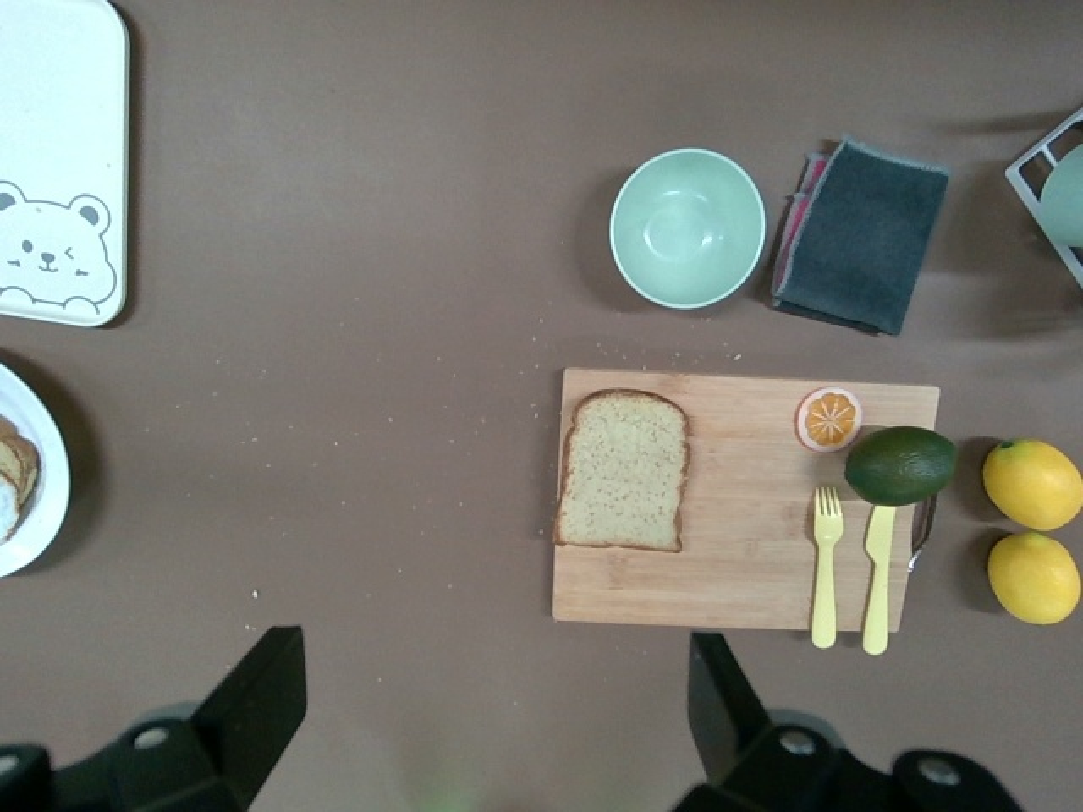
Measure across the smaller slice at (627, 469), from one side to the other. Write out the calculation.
Actual span: about 10.9 cm
Opposite edges: (563, 463), (685, 476)
Apparent span = sqrt((685 - 563)^2 + (476 - 463)^2) = 123 px
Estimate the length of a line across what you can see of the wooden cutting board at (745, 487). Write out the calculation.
Actual span: about 23.4 cm
Opposite edges: (739, 626), (751, 377)
Apparent span = sqrt((751 - 739)^2 + (626 - 377)^2) = 249 px
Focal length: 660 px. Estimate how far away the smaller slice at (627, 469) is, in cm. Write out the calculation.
Distance from the camera = focal length * actual span / apparent span = 660 * 10.9 / 123 = 58.5 cm
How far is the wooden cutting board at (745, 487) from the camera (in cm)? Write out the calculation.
Distance from the camera = focal length * actual span / apparent span = 660 * 23.4 / 249 = 62.0 cm
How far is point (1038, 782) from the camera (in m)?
0.654
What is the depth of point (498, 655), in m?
0.634
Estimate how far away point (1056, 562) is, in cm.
55.8
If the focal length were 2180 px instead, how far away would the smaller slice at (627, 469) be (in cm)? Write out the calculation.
Distance from the camera = focal length * actual span / apparent span = 2180 * 10.9 / 123 = 193.2 cm
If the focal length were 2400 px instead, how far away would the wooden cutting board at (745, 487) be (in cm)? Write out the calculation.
Distance from the camera = focal length * actual span / apparent span = 2400 * 23.4 / 249 = 225.5 cm
